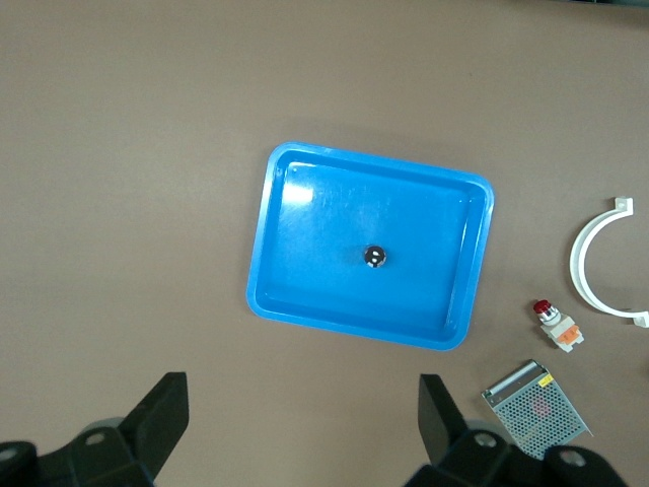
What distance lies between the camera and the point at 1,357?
24.72 inches

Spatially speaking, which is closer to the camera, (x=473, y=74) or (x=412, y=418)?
(x=473, y=74)

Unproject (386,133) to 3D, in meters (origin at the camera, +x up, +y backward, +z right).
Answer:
(0.173, -0.593, 0.089)

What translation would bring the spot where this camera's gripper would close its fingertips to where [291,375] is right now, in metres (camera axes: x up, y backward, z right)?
(-0.141, -0.459, -0.047)

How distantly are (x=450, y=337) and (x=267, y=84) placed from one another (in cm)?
46.9

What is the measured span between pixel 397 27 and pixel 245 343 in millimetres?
533

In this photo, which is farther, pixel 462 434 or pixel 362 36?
pixel 362 36

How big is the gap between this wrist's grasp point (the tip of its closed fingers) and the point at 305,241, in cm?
44.8

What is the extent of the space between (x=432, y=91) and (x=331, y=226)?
25.3 centimetres

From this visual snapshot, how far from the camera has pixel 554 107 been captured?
23.06 inches

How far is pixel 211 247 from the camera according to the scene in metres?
0.61

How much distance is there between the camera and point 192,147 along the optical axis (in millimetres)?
599

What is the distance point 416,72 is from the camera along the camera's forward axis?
586 millimetres

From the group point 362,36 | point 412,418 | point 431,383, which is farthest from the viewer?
point 412,418

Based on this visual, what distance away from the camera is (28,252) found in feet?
2.02

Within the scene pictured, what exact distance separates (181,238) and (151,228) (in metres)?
0.05

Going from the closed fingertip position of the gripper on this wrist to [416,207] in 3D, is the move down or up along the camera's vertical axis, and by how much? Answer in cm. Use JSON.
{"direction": "up", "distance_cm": 12.4}

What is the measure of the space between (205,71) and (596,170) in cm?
61.2

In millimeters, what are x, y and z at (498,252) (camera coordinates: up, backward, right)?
(-7, -603, 263)

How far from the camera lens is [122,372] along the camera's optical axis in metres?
0.63

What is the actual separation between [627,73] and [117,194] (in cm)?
79.2

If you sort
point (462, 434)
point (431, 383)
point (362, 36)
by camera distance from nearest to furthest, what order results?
1. point (462, 434)
2. point (431, 383)
3. point (362, 36)

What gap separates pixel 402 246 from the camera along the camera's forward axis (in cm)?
60.4

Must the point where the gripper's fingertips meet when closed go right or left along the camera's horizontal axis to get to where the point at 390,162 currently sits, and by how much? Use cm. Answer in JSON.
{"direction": "right", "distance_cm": 10.1}

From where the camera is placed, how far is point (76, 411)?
0.63m

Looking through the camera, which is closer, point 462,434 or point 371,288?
point 462,434

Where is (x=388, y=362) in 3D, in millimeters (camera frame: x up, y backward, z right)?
(-181, -619, 96)
